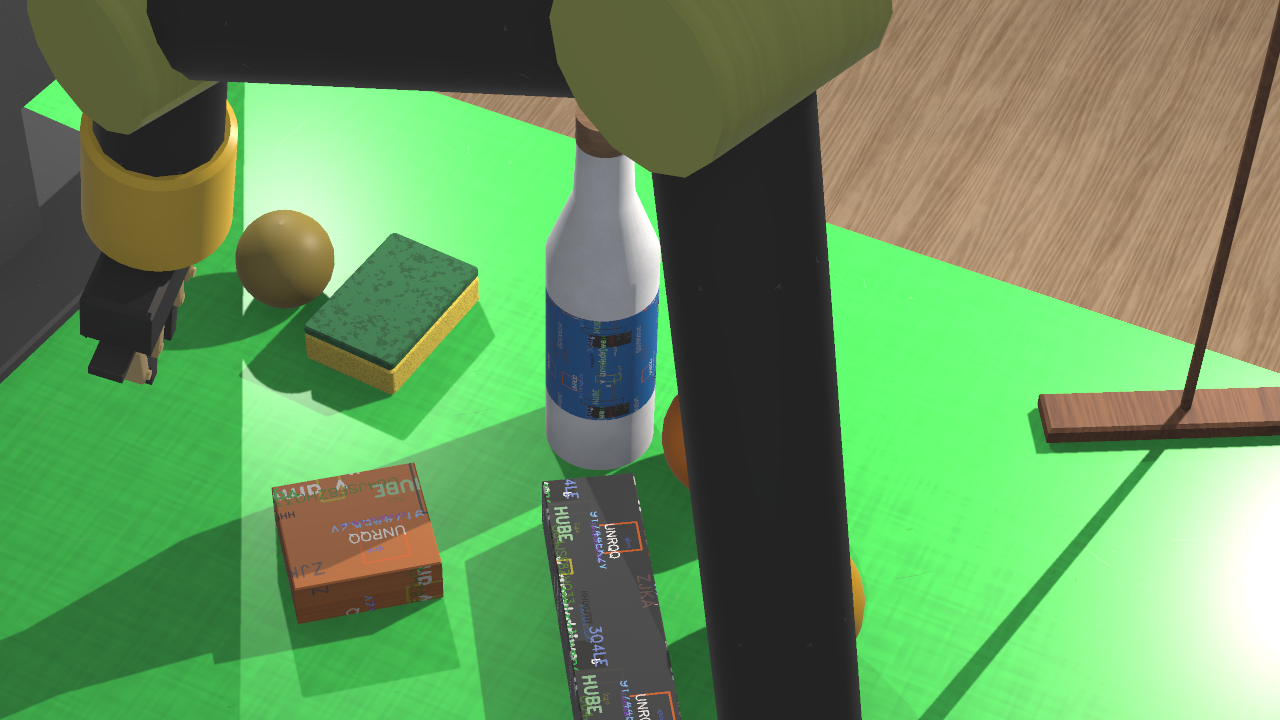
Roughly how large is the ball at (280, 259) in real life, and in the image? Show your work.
Real size ≈ 5.6 cm
Endpoints: (235, 259), (334, 259)
Size in pixels = 334 - 235 = 99 px
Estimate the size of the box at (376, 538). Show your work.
Real size ≈ 7.8 cm
Endpoints: (283, 555), (431, 528)
Size in pixels = sqrt((431 - 283)^2 + (555 - 528)^2) = 150 px
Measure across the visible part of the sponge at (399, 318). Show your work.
Real size ≈ 6.6 cm
Endpoints: (351, 275), (433, 349)
Size in pixels = sqrt((433 - 351)^2 + (349 - 275)^2) = 110 px
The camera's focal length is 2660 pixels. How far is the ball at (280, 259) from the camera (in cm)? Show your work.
Distance = focal length * real size / size in pixels = 2660 * 5.6 / 99 = 150.5 cm
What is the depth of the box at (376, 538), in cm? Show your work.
Distance = focal length * real size / size in pixels = 2660 * 7.8 / 150 = 138.3 cm
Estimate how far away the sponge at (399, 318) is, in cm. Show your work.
Distance = focal length * real size / size in pixels = 2660 * 6.6 / 110 = 159.6 cm
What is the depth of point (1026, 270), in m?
2.830
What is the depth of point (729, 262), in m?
0.799
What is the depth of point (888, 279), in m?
1.573
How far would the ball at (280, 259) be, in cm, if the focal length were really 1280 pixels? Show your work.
Distance = focal length * real size / size in pixels = 1280 * 5.6 / 99 = 72.4 cm
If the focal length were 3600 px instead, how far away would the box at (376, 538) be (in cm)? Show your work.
Distance = focal length * real size / size in pixels = 3600 * 7.8 / 150 = 187.2 cm
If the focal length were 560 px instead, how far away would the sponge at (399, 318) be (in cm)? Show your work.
Distance = focal length * real size / size in pixels = 560 * 6.6 / 110 = 33.6 cm
